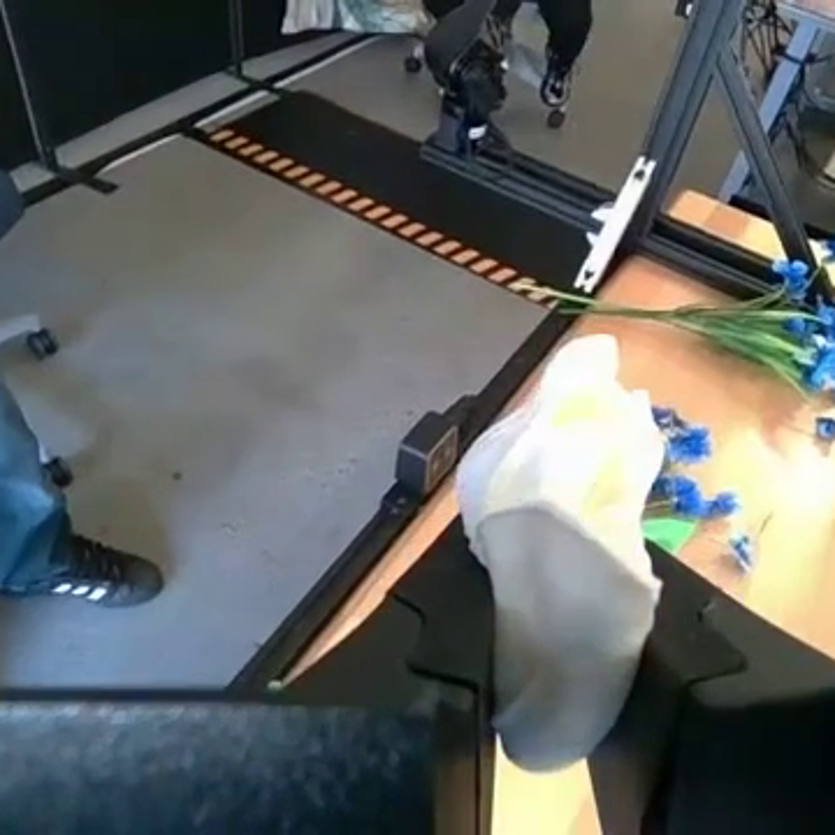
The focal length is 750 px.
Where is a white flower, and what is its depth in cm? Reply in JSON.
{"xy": [569, 539], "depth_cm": 7.9}
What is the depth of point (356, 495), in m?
1.643
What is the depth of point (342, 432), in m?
1.756
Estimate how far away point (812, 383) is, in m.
0.725
